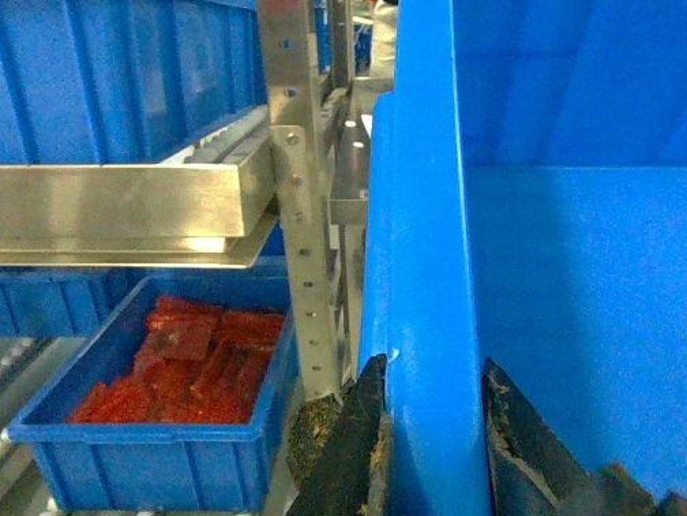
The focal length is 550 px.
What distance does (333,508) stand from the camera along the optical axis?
6.6 centimetres

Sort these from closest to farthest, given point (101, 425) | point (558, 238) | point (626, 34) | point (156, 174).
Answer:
point (626, 34) < point (558, 238) < point (156, 174) < point (101, 425)

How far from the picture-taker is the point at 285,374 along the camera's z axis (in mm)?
892

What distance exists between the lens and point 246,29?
825 millimetres

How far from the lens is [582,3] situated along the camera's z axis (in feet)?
0.698

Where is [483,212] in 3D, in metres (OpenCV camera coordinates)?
(0.075, -0.025, 0.292)

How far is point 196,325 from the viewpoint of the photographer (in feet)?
3.610

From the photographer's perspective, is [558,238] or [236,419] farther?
[236,419]

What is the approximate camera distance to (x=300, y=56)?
22.22 inches

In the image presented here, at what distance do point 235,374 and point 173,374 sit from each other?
10.4cm

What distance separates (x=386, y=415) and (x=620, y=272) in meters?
0.228

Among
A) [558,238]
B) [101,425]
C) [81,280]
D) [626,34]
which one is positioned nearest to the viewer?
[626,34]

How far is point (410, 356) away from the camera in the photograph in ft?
0.293

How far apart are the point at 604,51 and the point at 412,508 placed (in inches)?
8.96

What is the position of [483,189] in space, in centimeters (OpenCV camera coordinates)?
(7.8, -3.8, 30.1)

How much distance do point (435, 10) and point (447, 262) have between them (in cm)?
7.6

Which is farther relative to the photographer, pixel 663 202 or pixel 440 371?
pixel 663 202

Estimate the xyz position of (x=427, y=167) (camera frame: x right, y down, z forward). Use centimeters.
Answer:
(1.7, -1.8, 11.1)

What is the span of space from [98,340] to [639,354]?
939 millimetres

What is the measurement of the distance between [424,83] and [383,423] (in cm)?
7.9

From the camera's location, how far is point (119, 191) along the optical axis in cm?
50.6

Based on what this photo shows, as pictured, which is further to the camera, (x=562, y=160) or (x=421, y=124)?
(x=562, y=160)

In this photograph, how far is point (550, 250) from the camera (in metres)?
0.276
